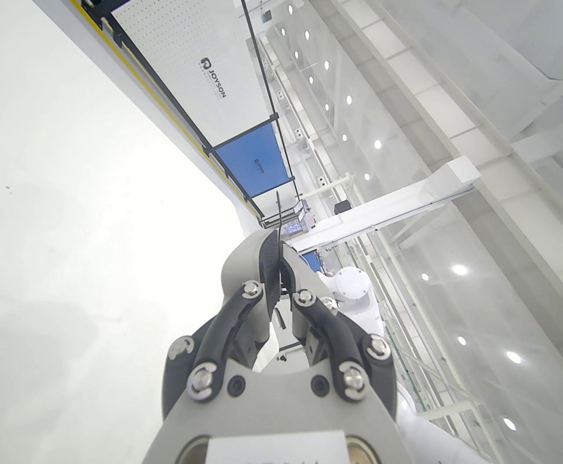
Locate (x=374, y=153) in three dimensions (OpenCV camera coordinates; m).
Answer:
(2.438, -2.310, 4.981)

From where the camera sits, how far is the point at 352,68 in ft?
15.418

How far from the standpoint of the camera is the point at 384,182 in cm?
499.4

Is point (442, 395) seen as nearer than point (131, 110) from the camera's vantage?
No

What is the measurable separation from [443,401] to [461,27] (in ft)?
23.196

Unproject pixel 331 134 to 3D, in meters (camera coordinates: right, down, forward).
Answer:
(1.637, -3.403, 6.082)

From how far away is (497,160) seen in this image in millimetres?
2843

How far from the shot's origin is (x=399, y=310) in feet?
17.543

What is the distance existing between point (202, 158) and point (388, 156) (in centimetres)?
435.6

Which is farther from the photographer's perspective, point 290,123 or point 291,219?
point 290,123

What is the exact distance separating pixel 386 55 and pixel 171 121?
4.243m

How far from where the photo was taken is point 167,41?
1587 mm

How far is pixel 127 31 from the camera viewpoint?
147.7 centimetres

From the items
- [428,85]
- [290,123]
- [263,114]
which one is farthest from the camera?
[290,123]

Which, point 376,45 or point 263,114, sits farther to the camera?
point 376,45

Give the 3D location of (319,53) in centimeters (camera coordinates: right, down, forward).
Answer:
(111.1, -524.3, 536.1)

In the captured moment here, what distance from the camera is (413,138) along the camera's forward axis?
402.6 cm

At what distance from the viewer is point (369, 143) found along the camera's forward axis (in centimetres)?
500.3

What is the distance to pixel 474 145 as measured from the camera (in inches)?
118.97

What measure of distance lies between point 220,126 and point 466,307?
5.164 metres

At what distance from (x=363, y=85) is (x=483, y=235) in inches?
159.92

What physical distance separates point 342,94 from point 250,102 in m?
4.374

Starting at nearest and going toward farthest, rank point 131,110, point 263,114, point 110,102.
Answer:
1. point 110,102
2. point 131,110
3. point 263,114
